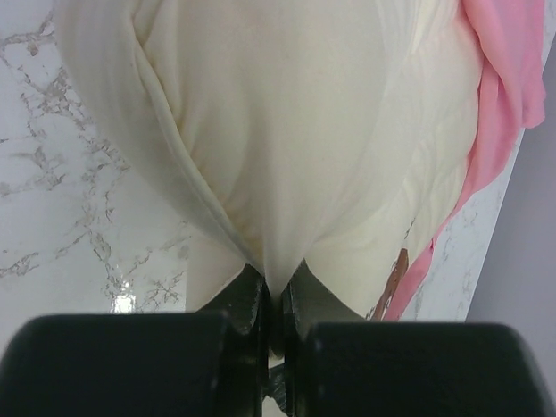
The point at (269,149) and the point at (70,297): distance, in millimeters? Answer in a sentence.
Going straight from the point at (269,149) to the point at (70,297) covers 208mm.
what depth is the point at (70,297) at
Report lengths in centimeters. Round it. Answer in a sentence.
The range from the camera to the point at (70,297) is 26cm.
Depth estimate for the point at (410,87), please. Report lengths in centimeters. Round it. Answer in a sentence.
The z-distance from the camera to the point at (410,87) is 24cm.
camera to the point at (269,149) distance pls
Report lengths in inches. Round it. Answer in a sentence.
The distance from the camera to the point at (269,149) is 6in.
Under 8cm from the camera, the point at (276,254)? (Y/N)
N
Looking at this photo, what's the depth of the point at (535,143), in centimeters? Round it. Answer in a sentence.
Measured from the camera, the point at (535,143) is 64cm away.
